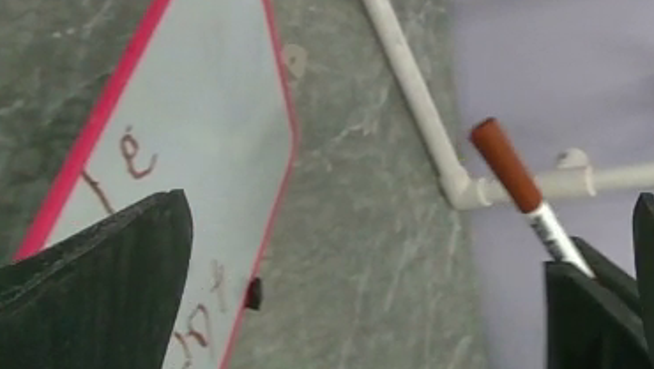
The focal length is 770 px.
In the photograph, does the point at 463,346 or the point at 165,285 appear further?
the point at 463,346

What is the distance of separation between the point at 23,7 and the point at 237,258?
0.700 feet

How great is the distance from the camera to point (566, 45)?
893 millimetres

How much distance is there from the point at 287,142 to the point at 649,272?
50.5 centimetres

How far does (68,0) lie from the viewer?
534mm

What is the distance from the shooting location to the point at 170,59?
14.94 inches

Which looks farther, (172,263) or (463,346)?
(463,346)

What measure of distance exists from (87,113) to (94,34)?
0.057m

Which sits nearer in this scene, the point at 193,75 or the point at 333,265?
the point at 193,75

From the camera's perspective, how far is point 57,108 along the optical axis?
1.705 feet

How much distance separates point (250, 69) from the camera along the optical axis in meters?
0.499

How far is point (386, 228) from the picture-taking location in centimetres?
78.5

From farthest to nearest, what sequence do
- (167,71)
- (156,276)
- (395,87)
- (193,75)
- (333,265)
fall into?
(395,87)
(333,265)
(193,75)
(167,71)
(156,276)

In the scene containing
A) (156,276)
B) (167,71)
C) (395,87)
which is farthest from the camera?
(395,87)

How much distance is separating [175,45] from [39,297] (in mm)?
294

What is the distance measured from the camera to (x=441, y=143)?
0.847 metres

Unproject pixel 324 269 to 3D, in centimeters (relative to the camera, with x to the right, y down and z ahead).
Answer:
(0.1, 7.5, 70.3)

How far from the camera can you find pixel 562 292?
300 millimetres

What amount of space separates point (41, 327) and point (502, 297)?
86.6cm

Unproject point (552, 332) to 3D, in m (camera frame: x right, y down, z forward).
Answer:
(0.094, 0.062, 0.312)

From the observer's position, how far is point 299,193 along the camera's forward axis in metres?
0.690

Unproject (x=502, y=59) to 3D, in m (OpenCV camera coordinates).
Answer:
(0.225, -0.160, 0.944)

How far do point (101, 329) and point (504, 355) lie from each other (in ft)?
2.839
